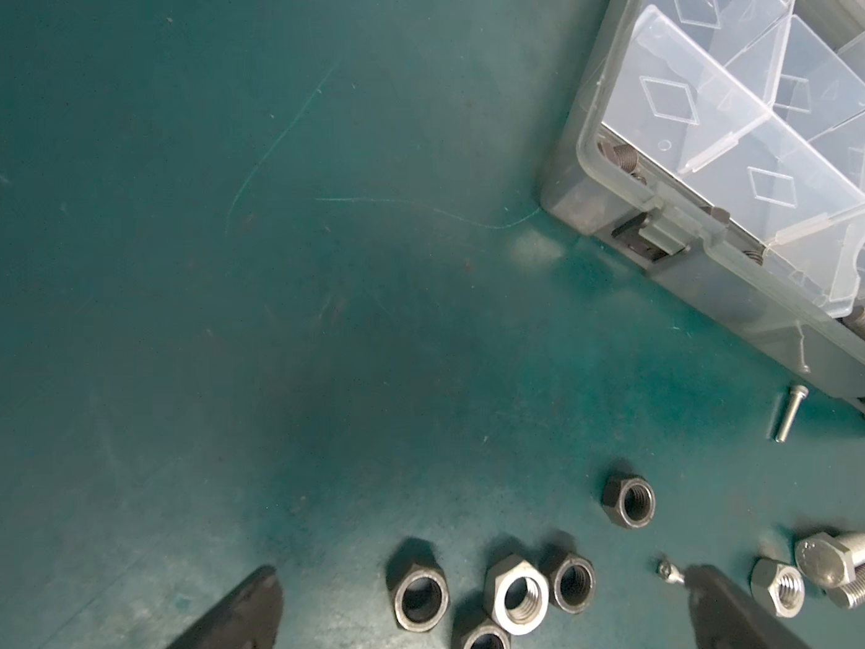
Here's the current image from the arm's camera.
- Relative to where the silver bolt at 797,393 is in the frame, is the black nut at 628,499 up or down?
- down
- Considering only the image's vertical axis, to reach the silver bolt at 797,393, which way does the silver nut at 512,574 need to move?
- up
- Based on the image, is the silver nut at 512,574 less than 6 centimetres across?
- yes
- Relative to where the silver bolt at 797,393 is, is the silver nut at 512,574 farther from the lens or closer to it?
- closer
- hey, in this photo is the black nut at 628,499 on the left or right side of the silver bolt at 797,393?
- left
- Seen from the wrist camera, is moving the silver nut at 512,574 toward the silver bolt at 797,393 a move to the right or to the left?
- right
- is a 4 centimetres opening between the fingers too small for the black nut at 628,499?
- no
